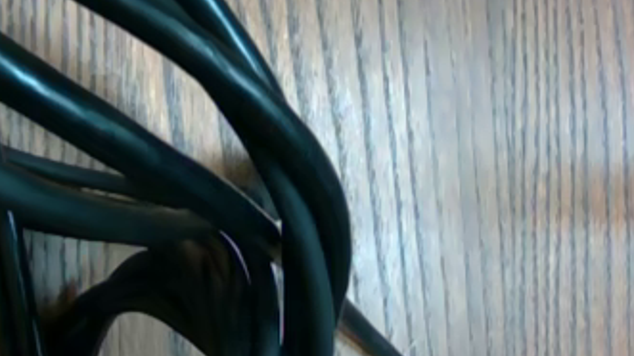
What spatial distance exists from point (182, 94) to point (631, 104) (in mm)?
159

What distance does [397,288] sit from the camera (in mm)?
176

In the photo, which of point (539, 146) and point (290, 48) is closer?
point (290, 48)

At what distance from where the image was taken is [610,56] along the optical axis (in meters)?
0.22

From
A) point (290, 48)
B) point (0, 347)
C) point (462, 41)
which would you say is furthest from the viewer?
point (462, 41)

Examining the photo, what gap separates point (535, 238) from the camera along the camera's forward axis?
20.2cm

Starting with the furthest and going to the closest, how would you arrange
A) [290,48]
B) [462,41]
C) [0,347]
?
[462,41] → [290,48] → [0,347]

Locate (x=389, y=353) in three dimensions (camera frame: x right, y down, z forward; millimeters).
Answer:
(19, 48, 173)

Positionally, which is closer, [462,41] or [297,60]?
[297,60]

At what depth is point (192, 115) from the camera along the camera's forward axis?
14.6cm

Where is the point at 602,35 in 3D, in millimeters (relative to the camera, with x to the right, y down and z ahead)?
(93, -47, 219)

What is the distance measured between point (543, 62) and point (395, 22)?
56mm

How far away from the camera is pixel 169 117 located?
144 millimetres

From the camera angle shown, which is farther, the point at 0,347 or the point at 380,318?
the point at 380,318

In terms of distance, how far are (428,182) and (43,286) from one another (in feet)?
0.35

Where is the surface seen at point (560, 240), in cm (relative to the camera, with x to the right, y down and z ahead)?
(7.6, 2.0, 20.8)

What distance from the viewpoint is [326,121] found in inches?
6.53

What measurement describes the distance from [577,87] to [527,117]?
25mm

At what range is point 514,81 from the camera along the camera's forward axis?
199 mm

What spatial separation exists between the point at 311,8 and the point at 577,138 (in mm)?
103

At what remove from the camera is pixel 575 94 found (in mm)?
212

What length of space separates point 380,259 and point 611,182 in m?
0.10

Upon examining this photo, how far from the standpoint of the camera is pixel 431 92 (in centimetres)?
18.3
